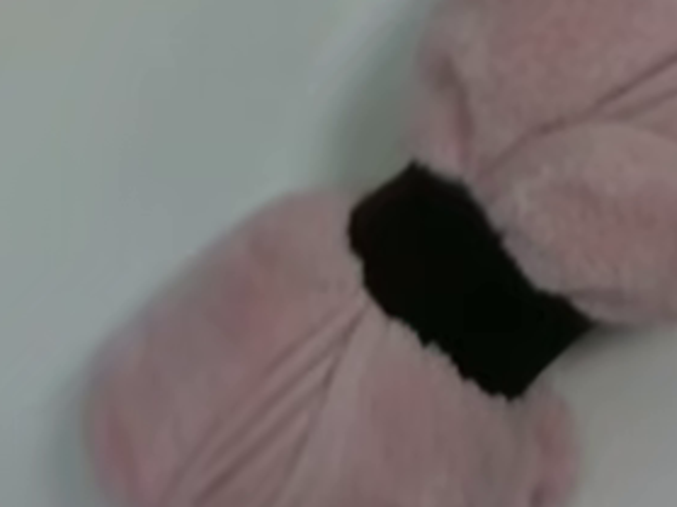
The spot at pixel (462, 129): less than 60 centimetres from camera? Yep.
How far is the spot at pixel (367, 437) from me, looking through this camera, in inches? I'd say 12.2 inches.
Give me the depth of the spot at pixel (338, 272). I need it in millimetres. Roughly 320 millimetres.
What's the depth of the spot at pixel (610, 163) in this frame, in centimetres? 28.5 centimetres, roughly.
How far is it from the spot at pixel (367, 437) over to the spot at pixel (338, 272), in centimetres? Around 3.7 centimetres, point to point.
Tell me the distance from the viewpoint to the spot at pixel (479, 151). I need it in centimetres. About 30.0 centimetres.
